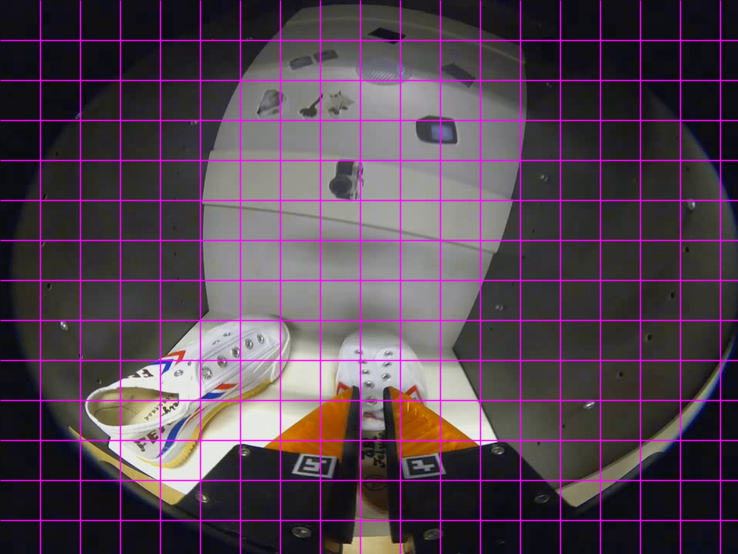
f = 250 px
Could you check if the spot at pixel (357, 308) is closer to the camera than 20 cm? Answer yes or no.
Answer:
No.
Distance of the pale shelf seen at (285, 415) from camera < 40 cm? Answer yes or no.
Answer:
Yes.
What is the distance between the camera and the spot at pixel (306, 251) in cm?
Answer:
Relative to the camera, the spot at pixel (306, 251) sits at a depth of 26.1 cm.
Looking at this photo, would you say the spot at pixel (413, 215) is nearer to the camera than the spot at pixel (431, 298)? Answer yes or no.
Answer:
Yes.
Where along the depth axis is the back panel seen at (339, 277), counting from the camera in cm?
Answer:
The camera depth at the back panel seen at (339, 277) is 27.4 cm.
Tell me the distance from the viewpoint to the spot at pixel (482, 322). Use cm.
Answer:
Judging by eye, the spot at pixel (482, 322) is 26.0 cm from the camera.
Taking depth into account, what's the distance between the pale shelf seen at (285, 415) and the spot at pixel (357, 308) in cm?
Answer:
Going straight from the pale shelf seen at (285, 415) to the spot at pixel (357, 308) covers 15.8 cm.
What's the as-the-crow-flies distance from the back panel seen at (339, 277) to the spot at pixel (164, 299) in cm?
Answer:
The spot at pixel (164, 299) lies at a distance from the back panel seen at (339, 277) of about 19.5 cm.
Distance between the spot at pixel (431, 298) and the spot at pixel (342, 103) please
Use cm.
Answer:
As the crow flies, the spot at pixel (431, 298) to the spot at pixel (342, 103) is 27.5 cm.
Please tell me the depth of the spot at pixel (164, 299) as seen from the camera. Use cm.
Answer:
In this image, the depth of the spot at pixel (164, 299) is roughly 19.2 cm.
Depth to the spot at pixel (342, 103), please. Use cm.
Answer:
From the viewpoint of this photo, the spot at pixel (342, 103) is 20.7 cm away.
